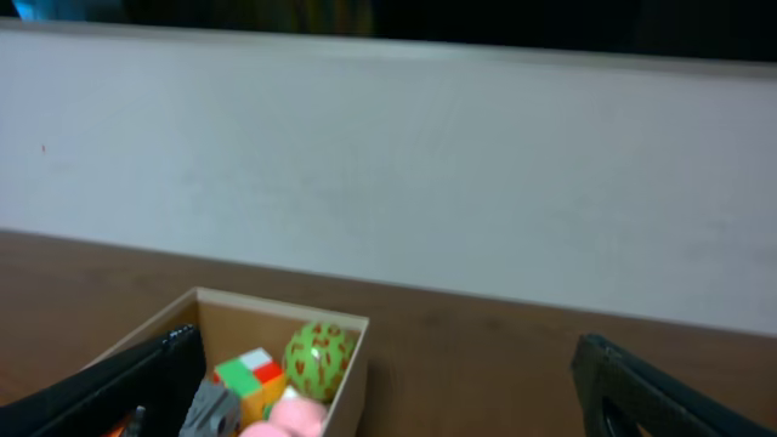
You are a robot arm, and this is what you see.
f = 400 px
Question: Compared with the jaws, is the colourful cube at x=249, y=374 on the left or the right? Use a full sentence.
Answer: To grasp the colourful cube at x=249, y=374, the jaws have to slide left.

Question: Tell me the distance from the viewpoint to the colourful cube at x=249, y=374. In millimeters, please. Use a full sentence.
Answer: Relative to the camera, the colourful cube at x=249, y=374 sits at a depth of 355 millimeters.

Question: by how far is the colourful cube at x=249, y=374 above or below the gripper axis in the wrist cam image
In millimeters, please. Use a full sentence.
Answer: For the arm to point straight at the colourful cube at x=249, y=374, its up/down shift in the gripper's own frame is 206 millimeters down.

